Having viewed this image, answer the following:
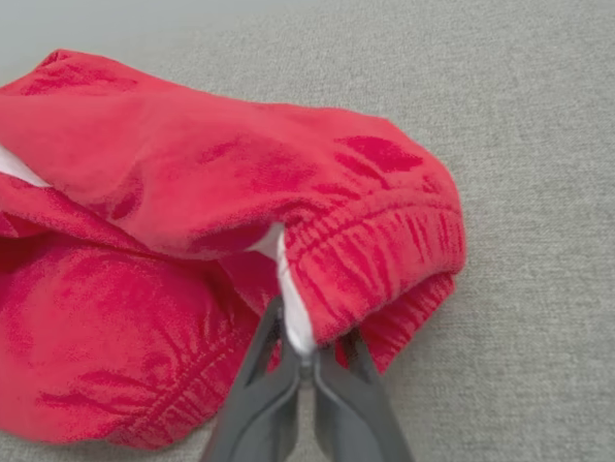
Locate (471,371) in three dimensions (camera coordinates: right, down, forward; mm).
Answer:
(44, 38, 136)

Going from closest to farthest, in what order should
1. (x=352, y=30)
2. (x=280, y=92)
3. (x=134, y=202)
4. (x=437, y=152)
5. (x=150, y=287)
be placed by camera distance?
(x=134, y=202)
(x=150, y=287)
(x=437, y=152)
(x=280, y=92)
(x=352, y=30)

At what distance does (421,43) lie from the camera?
0.270 metres

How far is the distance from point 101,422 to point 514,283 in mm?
121

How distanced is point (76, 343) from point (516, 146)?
164 millimetres

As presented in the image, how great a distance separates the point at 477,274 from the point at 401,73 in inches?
5.06

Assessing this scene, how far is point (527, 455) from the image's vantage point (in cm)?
11.9

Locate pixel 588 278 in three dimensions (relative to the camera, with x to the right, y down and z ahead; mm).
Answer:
(82, 14, 148)

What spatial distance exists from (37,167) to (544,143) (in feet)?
0.572

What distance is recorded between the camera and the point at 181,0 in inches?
27.97

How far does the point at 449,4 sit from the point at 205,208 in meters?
0.262

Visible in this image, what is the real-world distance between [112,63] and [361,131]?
172mm

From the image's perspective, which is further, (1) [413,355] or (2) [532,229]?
(2) [532,229]

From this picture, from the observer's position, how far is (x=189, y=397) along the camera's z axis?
136 mm

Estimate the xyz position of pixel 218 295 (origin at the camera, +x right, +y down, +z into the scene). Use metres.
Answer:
(-0.025, 0.018, 0.142)

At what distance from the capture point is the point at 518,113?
206 millimetres

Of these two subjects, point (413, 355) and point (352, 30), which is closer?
point (413, 355)

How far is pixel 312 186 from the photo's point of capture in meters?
0.101

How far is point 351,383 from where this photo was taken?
76mm

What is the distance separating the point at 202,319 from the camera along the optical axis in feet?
0.453

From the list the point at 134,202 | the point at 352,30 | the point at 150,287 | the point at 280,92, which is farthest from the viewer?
the point at 352,30

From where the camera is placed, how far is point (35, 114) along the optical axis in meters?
0.169

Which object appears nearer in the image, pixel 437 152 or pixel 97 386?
pixel 97 386
